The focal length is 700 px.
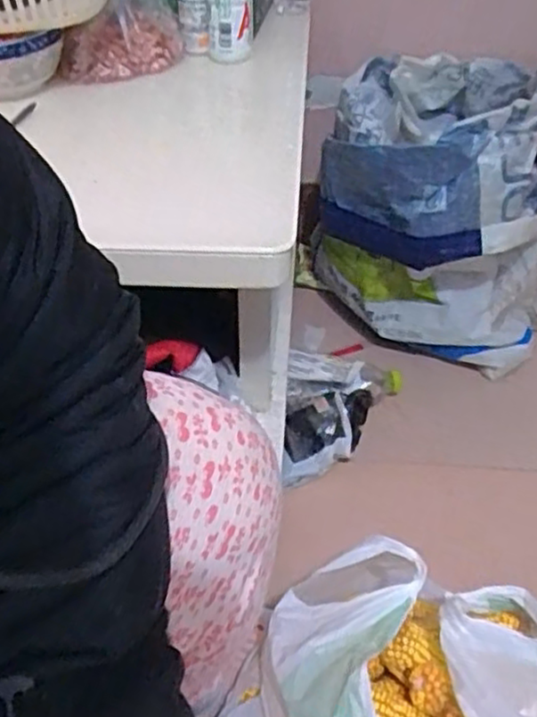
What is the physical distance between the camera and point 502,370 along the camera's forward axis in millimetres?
1068

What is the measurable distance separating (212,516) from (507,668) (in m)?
0.38

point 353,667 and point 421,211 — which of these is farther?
point 421,211

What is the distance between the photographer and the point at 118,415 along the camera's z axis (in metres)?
0.29

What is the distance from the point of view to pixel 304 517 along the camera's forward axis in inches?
36.52

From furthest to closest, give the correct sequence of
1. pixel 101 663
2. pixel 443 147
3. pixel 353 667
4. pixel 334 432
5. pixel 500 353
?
pixel 500 353
pixel 334 432
pixel 443 147
pixel 353 667
pixel 101 663

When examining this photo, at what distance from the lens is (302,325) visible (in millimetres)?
1181

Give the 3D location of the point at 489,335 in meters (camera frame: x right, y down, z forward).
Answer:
(0.326, -0.033, 1.067)

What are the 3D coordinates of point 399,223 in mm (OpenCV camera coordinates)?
(167, -173, 922)

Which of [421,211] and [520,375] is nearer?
[421,211]

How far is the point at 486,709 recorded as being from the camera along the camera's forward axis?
1.862 feet

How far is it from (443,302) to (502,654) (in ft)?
1.79

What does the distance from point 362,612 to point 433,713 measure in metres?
0.12

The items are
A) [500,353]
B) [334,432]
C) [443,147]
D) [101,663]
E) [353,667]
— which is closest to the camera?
[101,663]

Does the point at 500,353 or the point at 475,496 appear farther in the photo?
the point at 500,353

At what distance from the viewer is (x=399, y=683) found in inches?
27.05

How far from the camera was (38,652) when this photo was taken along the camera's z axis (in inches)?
9.82

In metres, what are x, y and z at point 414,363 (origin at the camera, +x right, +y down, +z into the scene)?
(0.227, 0.009, 1.116)

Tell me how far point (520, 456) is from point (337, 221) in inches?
16.39

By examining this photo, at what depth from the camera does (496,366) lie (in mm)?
1067

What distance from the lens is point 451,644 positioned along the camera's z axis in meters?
0.63

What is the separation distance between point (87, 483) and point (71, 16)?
628 millimetres

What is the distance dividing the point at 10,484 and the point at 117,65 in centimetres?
68.5
